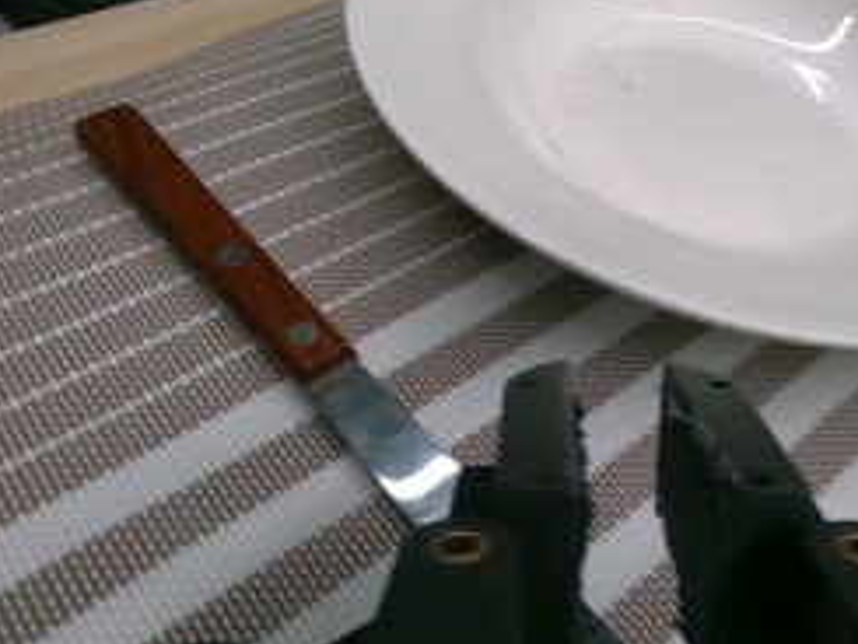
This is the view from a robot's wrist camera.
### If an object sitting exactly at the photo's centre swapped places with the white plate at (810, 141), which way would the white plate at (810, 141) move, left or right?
left

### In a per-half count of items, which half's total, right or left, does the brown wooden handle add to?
left

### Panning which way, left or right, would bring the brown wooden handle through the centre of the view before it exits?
left

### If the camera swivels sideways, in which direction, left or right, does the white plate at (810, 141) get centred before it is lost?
right

